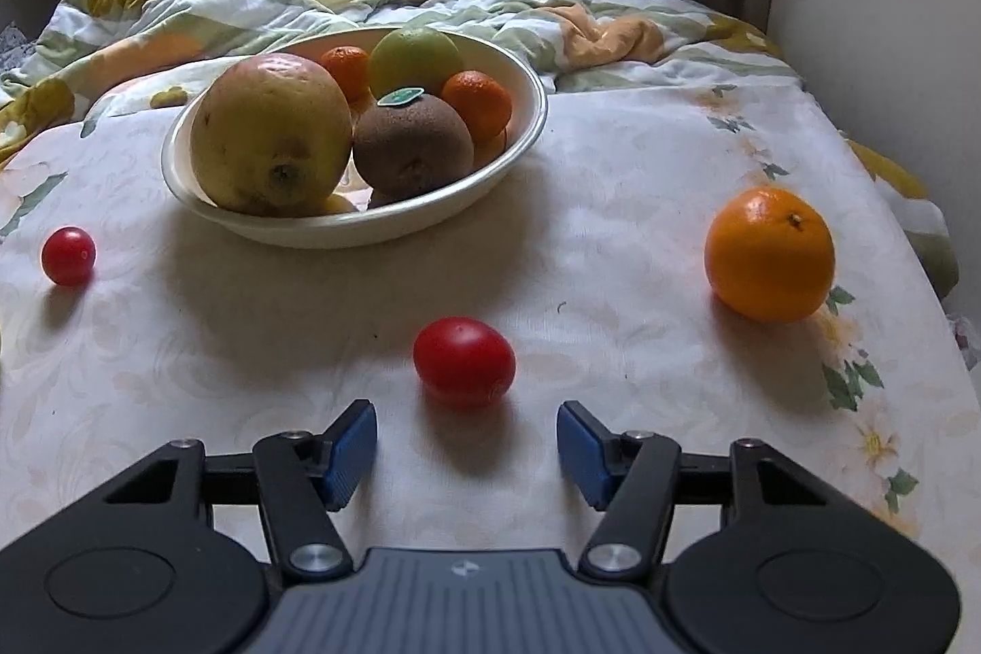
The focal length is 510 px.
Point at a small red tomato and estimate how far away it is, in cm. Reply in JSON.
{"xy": [465, 362], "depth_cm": 15.1}
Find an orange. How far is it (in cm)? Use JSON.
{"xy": [767, 245], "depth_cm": 15.9}
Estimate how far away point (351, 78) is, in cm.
26.7
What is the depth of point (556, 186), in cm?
23.5
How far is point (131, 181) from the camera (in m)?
0.251
